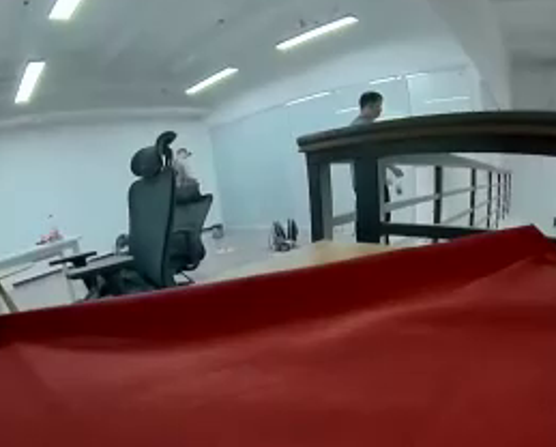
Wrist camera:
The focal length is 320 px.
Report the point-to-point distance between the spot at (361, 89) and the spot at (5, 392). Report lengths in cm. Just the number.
592.2

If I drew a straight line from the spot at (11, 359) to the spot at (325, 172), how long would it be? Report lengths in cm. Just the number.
85.9

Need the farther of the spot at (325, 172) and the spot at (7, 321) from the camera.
spot at (325, 172)

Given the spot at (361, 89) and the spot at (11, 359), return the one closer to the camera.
spot at (11, 359)

